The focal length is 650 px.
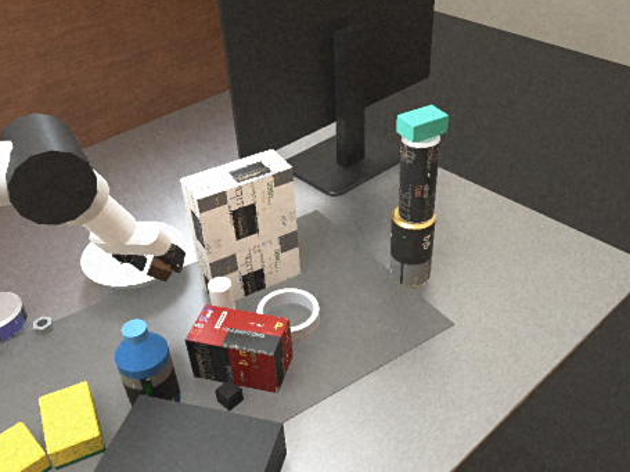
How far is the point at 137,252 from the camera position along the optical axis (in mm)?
871

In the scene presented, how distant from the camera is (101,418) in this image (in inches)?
33.46

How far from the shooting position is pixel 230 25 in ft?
3.277

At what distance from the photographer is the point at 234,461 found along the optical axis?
71.9 cm

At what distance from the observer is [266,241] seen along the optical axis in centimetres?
98.6

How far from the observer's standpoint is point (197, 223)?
928 mm

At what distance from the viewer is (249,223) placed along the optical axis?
0.951 metres

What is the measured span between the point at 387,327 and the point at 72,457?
457 millimetres

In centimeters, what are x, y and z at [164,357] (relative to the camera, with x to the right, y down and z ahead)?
(-18.7, 15.1, 80.3)

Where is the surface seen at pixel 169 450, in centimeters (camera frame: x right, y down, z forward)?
(-16.5, 24.4, 73.4)

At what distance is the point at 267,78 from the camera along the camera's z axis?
43.09 inches

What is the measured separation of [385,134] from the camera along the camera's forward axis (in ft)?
9.543

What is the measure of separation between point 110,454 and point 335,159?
76.7 cm

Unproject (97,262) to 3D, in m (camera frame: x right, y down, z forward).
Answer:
(-0.361, 0.044, 1.081)
